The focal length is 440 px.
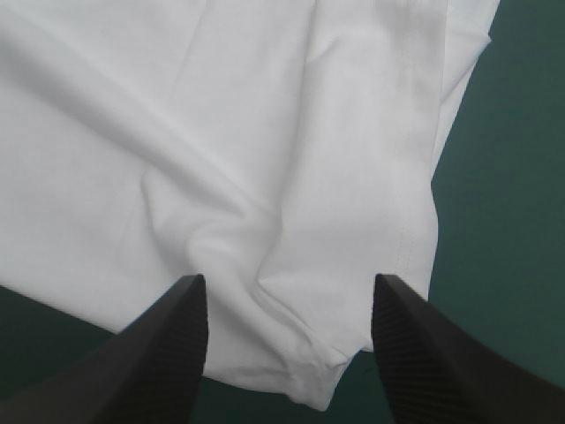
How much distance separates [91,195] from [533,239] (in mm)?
256

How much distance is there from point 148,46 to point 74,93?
5.4 cm

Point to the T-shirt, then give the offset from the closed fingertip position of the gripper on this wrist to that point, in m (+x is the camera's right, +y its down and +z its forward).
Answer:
[266, 159], offset (-0.011, -0.051, 0.138)

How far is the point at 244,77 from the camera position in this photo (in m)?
0.261

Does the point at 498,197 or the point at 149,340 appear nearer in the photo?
the point at 149,340

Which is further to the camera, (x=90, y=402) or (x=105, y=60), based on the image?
(x=105, y=60)

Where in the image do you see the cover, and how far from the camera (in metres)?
(371,177), 0.251 metres

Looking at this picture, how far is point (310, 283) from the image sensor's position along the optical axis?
0.825 ft

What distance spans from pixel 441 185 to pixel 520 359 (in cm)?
10.2

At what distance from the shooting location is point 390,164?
24.9cm

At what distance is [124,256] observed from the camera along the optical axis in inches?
10.63

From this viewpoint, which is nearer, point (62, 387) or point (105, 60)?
point (62, 387)

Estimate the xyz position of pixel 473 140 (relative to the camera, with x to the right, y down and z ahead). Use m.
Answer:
(0.106, -0.028, 0.243)

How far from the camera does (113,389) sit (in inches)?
2.69

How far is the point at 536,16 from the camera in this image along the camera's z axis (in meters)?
0.239

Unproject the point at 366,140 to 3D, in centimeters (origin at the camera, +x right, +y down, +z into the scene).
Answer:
(4.9, -2.9, 25.2)

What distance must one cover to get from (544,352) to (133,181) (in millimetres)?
251

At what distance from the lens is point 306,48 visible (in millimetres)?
260

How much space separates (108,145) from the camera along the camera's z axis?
0.272 m
